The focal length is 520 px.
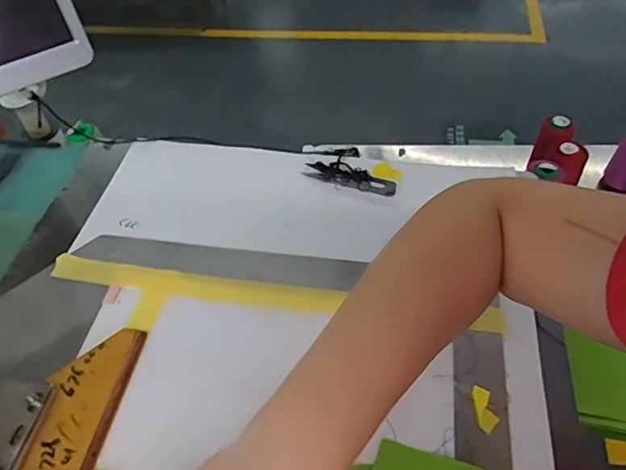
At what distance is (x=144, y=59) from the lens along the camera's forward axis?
7.317 ft

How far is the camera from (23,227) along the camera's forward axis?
1.765 feet

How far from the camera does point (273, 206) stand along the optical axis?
561 millimetres

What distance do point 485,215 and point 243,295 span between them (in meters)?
0.229

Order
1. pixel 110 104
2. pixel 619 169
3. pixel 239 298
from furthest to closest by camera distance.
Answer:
pixel 110 104
pixel 619 169
pixel 239 298

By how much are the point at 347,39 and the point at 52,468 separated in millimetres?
2418

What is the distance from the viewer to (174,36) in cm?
211.2

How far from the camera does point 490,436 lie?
38.6cm

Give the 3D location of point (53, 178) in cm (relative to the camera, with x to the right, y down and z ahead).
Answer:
(-29.2, -6.3, 58.7)

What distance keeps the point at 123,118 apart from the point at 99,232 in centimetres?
208.8

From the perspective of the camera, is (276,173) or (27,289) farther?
(276,173)

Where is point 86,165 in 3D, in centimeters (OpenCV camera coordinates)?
(-25.6, -7.9, 59.1)

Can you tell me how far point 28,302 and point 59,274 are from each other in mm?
39

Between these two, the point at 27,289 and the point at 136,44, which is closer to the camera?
the point at 27,289

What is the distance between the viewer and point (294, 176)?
1.858ft

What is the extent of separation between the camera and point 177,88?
226.2 centimetres

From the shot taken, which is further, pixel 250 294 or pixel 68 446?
pixel 250 294

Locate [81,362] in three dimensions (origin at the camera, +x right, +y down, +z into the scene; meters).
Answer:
(-0.190, 0.104, 0.428)

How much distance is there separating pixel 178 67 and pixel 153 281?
6.254 feet

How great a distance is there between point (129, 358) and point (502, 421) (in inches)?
11.73

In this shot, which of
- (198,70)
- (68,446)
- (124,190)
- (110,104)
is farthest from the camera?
(110,104)

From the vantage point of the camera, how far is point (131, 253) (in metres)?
0.509

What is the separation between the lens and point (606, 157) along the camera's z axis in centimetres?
103.7
